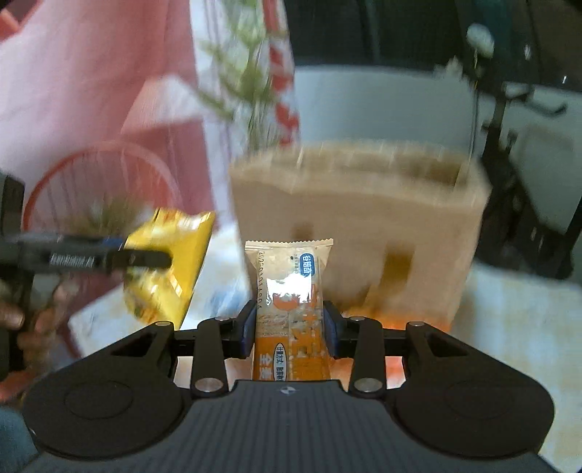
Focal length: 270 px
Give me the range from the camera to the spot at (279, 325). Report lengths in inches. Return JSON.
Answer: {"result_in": 5}
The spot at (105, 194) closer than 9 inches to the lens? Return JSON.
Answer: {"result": false}
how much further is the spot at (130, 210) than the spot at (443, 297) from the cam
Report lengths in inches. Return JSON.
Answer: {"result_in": 12}
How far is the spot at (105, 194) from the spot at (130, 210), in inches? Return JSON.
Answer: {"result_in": 3}
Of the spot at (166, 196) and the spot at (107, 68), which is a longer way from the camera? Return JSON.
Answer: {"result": "spot at (166, 196)"}
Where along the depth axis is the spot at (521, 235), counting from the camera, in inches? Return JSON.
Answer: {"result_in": 34}
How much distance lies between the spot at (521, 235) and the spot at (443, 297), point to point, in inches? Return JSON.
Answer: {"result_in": 43}
